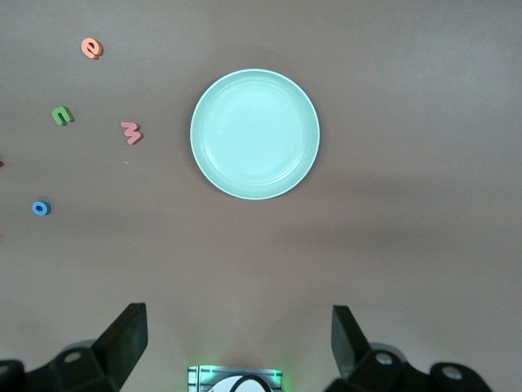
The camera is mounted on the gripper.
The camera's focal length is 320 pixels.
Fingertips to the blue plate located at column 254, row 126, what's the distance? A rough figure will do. 375 mm
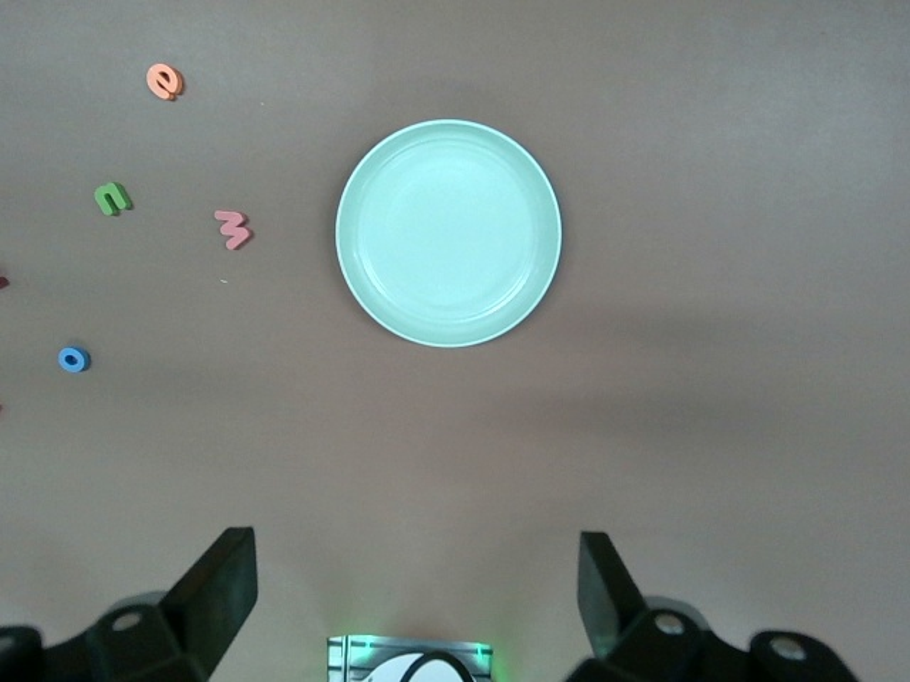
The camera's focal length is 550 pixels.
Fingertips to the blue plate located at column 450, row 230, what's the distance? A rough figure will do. 374 mm
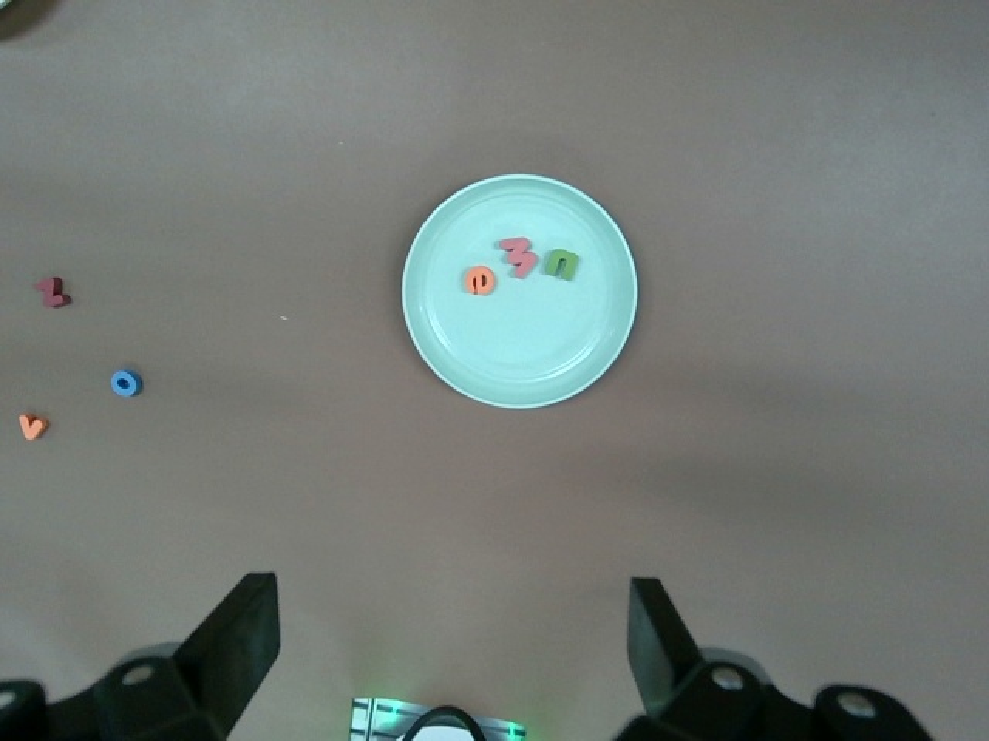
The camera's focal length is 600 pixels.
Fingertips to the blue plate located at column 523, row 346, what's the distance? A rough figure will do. 384 mm
